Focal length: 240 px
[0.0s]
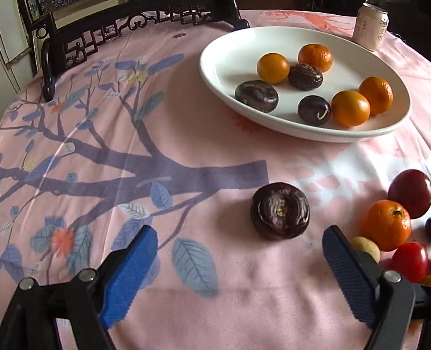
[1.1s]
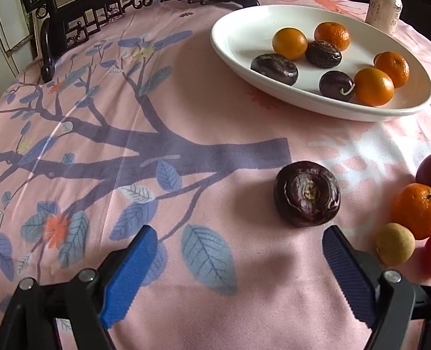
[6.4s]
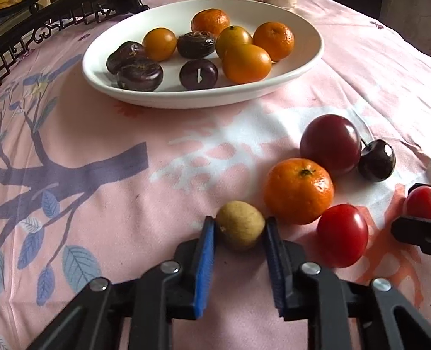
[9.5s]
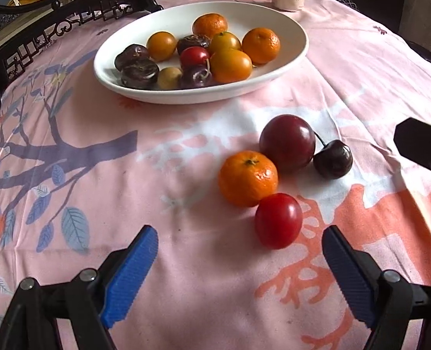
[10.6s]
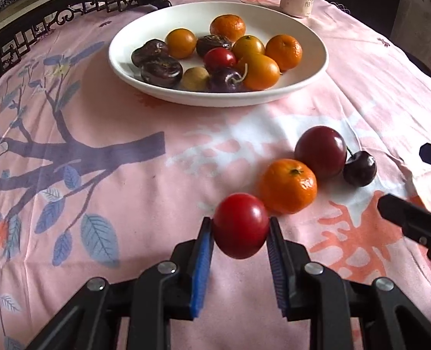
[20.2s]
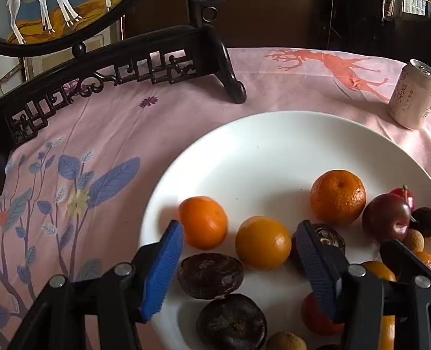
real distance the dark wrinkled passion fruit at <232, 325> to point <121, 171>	17.6 cm
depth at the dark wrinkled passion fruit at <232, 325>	11.4 cm
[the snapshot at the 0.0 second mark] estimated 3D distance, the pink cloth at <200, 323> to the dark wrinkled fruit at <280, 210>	8.9 cm
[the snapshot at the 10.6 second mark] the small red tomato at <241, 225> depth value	10.6 cm
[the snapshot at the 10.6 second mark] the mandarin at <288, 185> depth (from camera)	14.0 cm
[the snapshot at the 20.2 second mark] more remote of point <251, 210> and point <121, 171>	point <121, 171>
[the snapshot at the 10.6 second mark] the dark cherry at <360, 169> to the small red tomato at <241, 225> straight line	11.1 cm
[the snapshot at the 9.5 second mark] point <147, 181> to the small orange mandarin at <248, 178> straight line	8.0 cm
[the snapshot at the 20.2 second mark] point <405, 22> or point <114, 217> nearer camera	point <114, 217>
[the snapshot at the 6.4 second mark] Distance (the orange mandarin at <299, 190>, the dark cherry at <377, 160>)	6.5 cm
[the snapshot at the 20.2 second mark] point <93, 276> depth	16.2 cm
